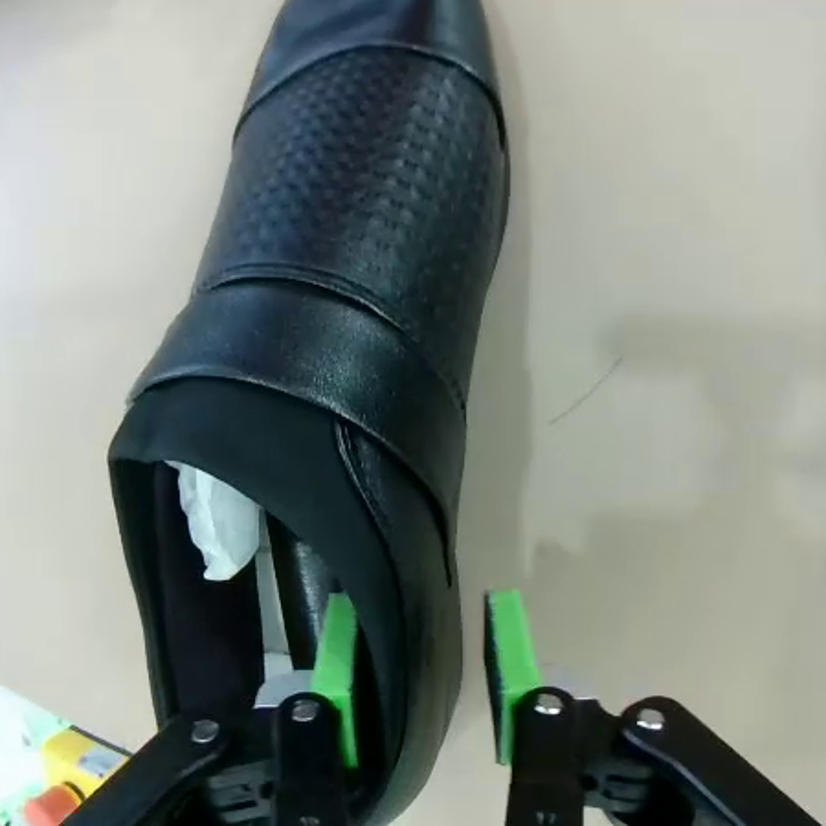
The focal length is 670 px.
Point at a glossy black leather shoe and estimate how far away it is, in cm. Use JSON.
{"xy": [309, 377], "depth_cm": 11.6}
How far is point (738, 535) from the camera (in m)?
0.181
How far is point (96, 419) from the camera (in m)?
0.250
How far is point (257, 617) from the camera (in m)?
0.150
